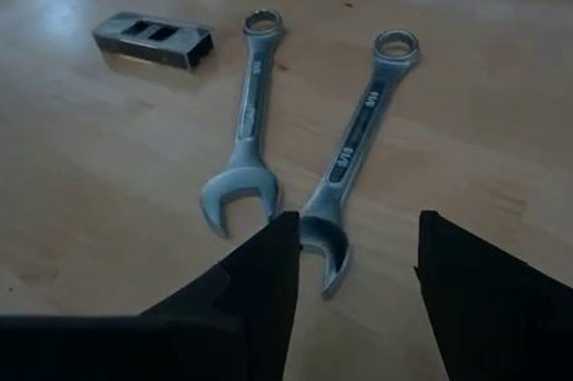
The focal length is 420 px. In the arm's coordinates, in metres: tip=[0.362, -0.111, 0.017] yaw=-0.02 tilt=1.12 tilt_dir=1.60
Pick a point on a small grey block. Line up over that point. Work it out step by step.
Small grey block: at (153, 39)
Going straight down, the gripper lands at: (362, 279)
Error right in the image ≈ -0.101 m
Error up in the image ≈ 0.138 m
Image right, in the arm's axes = (cos(yaw), sin(yaw)) = (cos(-0.02), sin(-0.02)) = (1.000, -0.020)
Image up, in the arm's axes = (-sin(yaw), cos(yaw)) = (0.020, 1.000)
Move = error right * image right + error up * image up = -0.101 * (1.000, -0.020) + 0.138 * (0.020, 1.000) = (-0.098, 0.140) m
Target = tip + move = (0.362, -0.111) + (-0.098, 0.140) = (0.264, 0.029) m
Distance to move = sqrt((-0.098)^2 + 0.140^2) = 0.171 m
Already lined up (within 0.02 m)? 0.171 >= 0.02, so no
